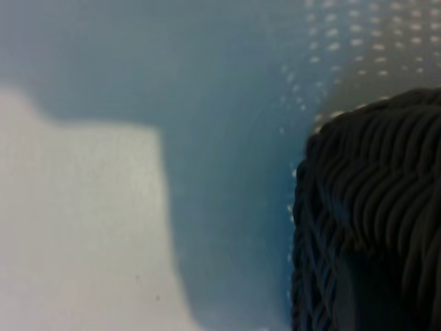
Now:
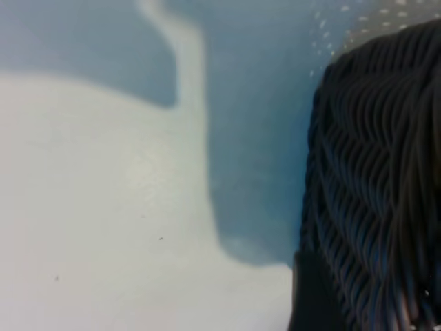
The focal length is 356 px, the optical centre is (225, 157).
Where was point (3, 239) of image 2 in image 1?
out of view
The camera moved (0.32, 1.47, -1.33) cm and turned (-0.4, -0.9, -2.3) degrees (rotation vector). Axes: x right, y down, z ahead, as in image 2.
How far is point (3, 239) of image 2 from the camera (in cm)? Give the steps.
Match in image 1: out of view, so can't triangulate
Depth by eye ~ 11.0 cm
